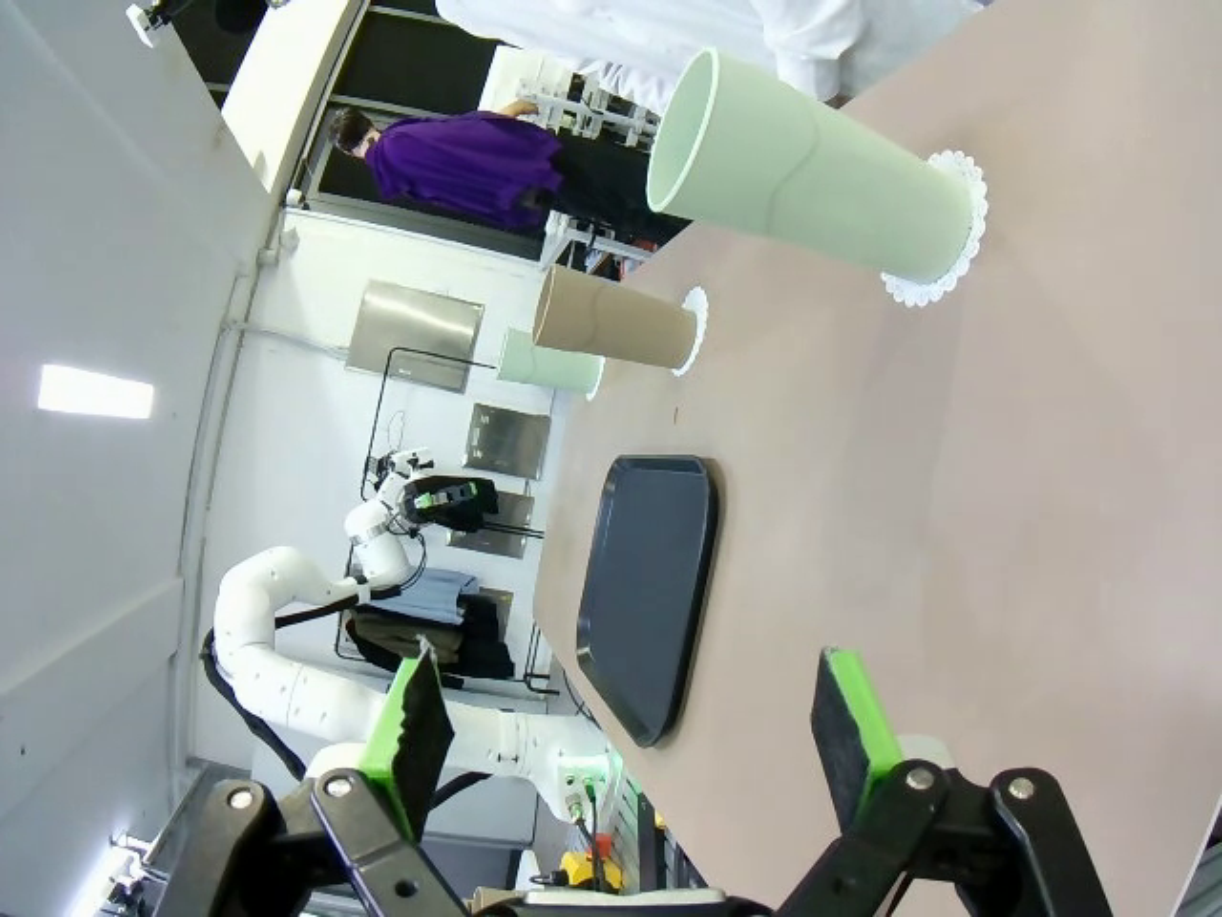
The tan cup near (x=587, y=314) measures 6.9 cm across.
